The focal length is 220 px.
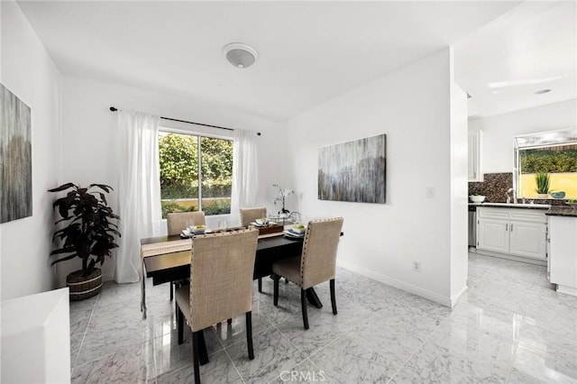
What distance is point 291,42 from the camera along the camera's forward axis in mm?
2143

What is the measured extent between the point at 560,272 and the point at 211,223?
4667 millimetres

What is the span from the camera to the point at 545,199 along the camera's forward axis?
150 inches

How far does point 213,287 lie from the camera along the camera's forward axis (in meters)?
1.45

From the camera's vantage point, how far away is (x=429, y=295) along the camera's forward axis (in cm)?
243

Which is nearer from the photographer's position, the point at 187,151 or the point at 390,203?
the point at 390,203

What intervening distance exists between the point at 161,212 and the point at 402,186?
11.3 ft

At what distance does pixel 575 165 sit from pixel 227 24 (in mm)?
5624

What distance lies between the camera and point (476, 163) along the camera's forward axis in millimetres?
4383

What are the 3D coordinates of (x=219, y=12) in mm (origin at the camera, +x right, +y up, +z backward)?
(-558, 1455, -1770)

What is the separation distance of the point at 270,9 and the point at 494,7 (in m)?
1.77

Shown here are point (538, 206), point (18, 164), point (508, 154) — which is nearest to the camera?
point (18, 164)

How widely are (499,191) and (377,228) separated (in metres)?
3.19

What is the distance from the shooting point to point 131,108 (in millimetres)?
3111

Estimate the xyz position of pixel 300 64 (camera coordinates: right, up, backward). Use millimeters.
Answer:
(141, 1482, -2541)

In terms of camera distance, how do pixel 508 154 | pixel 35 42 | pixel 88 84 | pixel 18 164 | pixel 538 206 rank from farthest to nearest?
pixel 508 154, pixel 538 206, pixel 88 84, pixel 35 42, pixel 18 164

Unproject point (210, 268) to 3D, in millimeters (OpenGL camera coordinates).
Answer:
(-500, -489, -1403)

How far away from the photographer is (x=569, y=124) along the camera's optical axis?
3527 mm

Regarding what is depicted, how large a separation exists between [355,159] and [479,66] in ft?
5.74

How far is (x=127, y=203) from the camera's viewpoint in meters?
2.96

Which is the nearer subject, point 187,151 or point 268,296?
point 268,296

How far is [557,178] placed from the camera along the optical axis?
378 centimetres
